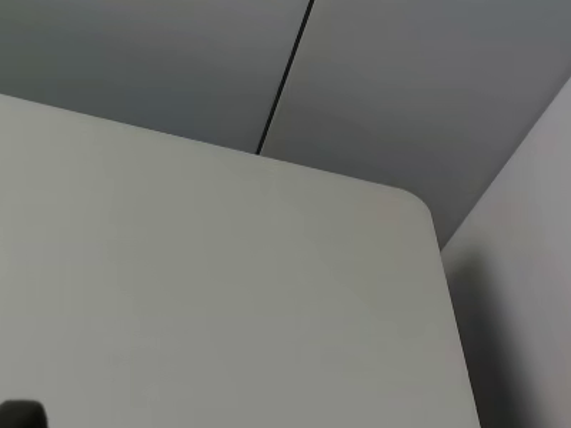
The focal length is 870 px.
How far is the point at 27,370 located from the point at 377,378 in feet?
0.808

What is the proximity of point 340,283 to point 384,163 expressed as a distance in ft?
0.743

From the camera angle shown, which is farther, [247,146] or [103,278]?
[247,146]

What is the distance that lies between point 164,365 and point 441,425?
20.3 cm

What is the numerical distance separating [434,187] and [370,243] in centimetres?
19.1

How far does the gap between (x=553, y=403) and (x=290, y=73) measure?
1.231ft

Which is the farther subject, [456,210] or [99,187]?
[456,210]

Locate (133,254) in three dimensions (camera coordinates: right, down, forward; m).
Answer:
(-0.113, 0.030, 0.650)

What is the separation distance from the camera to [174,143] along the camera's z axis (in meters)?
0.774

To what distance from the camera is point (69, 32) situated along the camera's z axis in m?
0.776

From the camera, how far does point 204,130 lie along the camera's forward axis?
0.851m

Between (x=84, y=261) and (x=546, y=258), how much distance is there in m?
0.424

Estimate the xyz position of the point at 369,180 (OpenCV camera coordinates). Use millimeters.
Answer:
(88, -35, 911)

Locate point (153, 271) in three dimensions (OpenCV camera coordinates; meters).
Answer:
(-0.097, 0.043, 0.643)

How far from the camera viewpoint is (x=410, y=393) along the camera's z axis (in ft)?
2.092

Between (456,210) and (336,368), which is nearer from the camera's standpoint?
(336,368)

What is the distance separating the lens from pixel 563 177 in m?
0.806

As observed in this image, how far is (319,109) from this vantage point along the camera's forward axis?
843 millimetres

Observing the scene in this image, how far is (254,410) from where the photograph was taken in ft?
1.899

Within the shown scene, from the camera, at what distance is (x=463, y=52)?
0.809 metres

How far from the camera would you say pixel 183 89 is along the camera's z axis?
2.695ft
